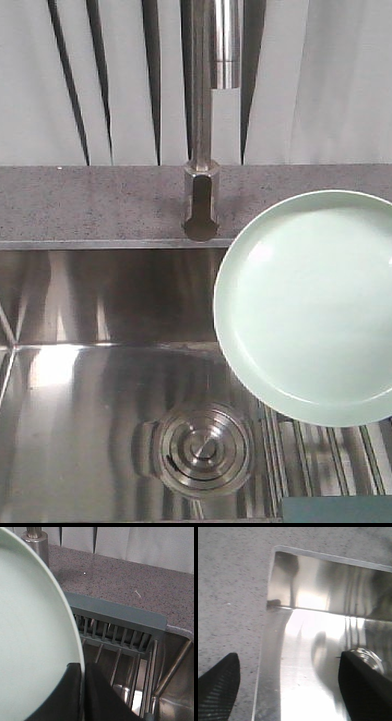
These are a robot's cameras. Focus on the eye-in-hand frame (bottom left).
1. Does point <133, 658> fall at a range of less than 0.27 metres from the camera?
no
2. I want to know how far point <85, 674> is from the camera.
approximately 0.105 metres
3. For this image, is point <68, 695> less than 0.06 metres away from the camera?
no
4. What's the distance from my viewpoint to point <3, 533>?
approximately 0.137 metres
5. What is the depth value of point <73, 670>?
approximately 0.105 metres
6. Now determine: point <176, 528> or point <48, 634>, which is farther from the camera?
point <176, 528>
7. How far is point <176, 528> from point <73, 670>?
approximately 0.450 metres
